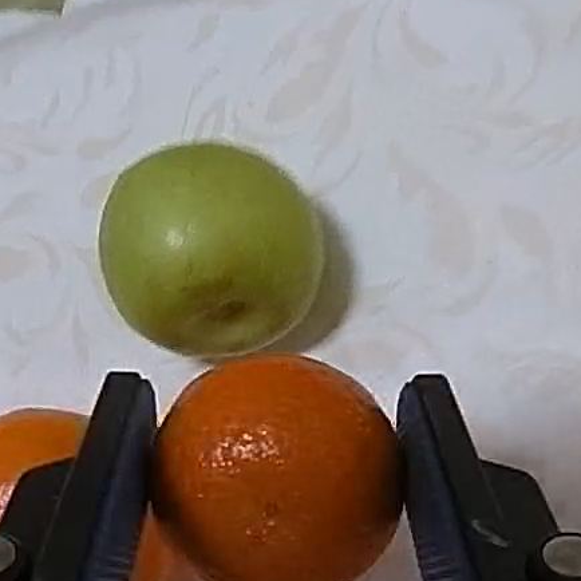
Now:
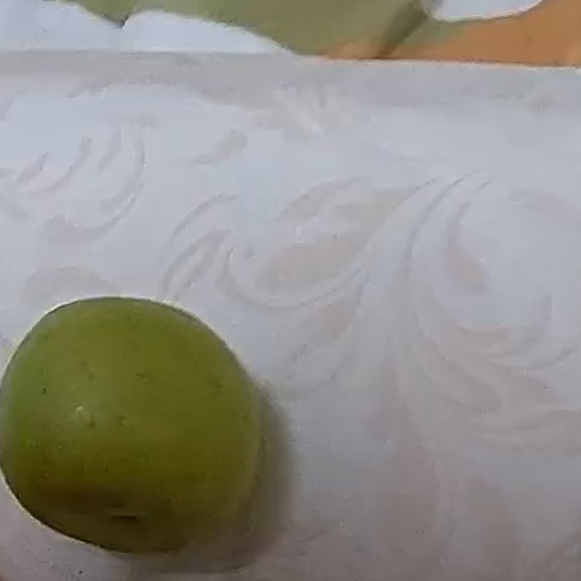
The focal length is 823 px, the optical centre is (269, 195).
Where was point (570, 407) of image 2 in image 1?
[548, 123]
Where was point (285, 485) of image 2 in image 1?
[349, 261]
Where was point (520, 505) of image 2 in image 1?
[538, 208]
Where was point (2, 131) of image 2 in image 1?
[11, 95]
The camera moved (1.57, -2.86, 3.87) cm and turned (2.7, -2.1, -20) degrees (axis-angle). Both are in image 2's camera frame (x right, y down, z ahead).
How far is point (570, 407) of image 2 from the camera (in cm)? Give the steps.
Match in image 1: (548, 123)
Lens distortion: too large to triangulate
Estimated depth ≈ 16.8 cm
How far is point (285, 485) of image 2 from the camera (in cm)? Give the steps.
Match in image 1: (349, 261)
Lens distortion: too large to triangulate
Estimated depth ≈ 16.9 cm
